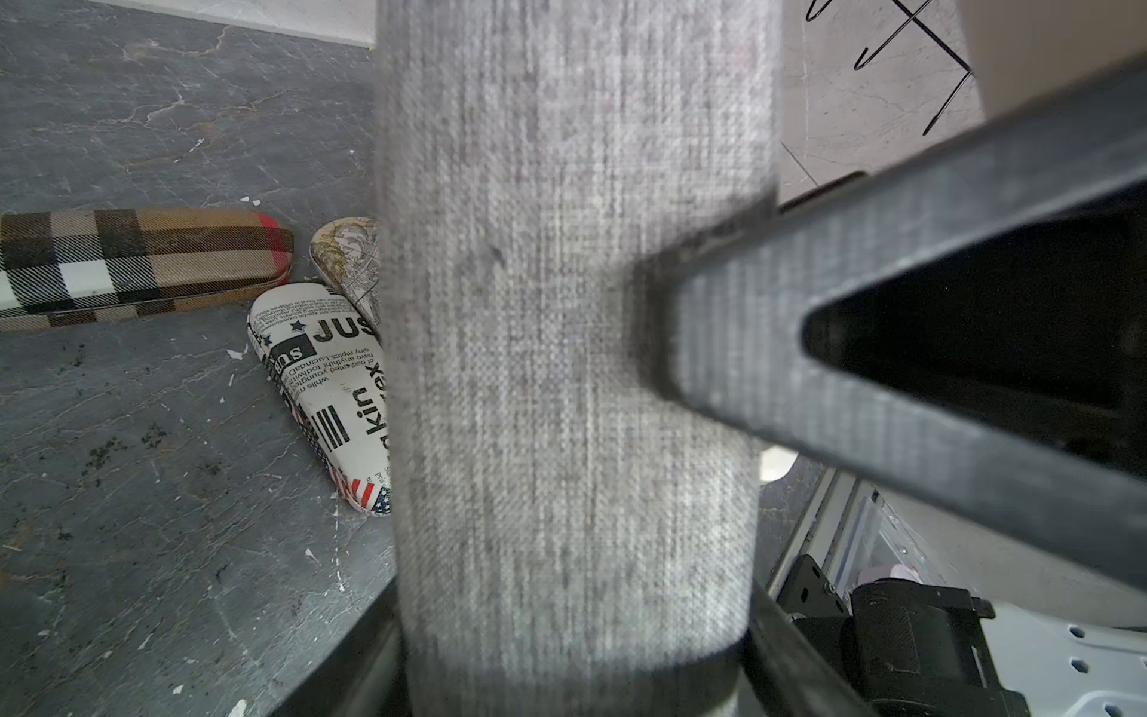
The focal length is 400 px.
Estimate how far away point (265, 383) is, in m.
0.261
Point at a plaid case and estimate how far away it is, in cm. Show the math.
Position in the image: (105, 264)
Edges: (141, 209), (148, 315)
Apparent span = sqrt((148 - 141)**2 + (315 - 209)**2) = 106 px
Actual span ~ 6.0 cm
Distance from the camera = focal length * actual span / apparent span = 400 * 6.0 / 106 = 22.6 cm
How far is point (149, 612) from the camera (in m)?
0.192
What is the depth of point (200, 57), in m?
0.356
